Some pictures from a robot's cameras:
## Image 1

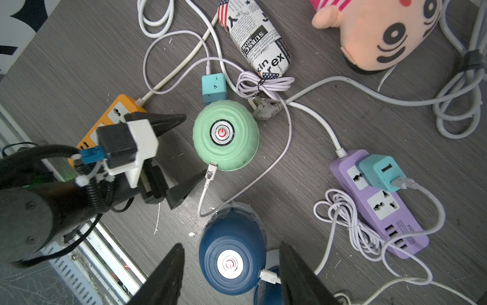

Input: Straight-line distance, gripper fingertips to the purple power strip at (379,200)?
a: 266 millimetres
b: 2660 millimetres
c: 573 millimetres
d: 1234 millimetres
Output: a: 266 millimetres
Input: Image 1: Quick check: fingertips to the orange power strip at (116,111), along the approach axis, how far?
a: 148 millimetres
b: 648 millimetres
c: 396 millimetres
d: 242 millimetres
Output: d: 242 millimetres
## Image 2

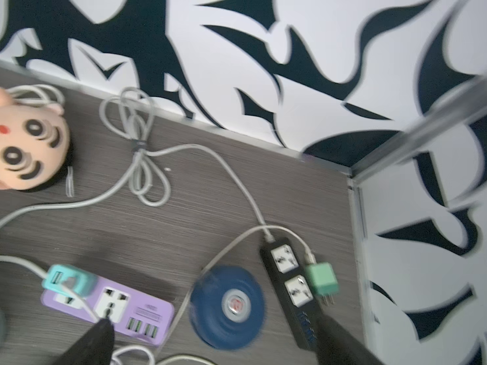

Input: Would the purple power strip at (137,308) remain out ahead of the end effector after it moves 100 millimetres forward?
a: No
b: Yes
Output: b: Yes
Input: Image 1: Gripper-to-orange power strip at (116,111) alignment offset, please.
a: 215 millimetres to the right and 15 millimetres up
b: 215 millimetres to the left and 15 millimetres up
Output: b: 215 millimetres to the left and 15 millimetres up
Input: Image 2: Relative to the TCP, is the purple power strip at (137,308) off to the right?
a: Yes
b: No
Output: b: No
